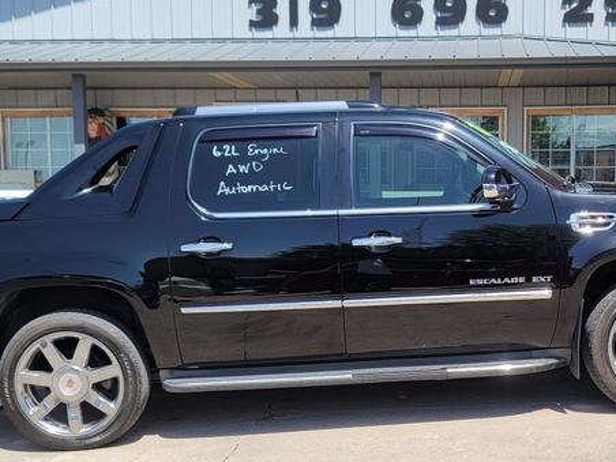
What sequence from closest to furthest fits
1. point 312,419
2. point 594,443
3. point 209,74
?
point 594,443 < point 312,419 < point 209,74

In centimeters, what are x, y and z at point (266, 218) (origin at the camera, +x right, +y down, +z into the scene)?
(-23, -7, 485)

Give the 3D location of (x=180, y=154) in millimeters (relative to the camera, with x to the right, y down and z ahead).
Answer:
(-713, -429, 4999)

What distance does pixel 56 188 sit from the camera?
16.4 ft

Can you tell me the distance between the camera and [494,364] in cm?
479

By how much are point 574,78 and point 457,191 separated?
9.10m

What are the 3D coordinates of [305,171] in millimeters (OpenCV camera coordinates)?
(-5, -339, 4940)

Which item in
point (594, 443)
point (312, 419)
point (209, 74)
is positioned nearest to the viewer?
point (594, 443)

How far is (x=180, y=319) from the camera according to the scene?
4.82 m

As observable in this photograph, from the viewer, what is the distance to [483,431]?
4719mm

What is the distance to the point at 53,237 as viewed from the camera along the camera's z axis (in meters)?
4.86

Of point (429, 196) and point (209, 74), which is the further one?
point (209, 74)

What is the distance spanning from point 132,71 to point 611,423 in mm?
9692

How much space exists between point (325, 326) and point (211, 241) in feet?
2.56

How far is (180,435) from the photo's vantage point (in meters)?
5.04

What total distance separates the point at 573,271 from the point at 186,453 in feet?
7.80

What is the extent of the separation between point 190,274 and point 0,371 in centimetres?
116

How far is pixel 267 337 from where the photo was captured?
4.84 meters

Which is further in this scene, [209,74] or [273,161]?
[209,74]

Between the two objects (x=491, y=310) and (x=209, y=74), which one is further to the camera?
(x=209, y=74)

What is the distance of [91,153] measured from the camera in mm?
5061

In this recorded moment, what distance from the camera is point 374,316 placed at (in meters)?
4.80

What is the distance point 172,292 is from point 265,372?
68 centimetres
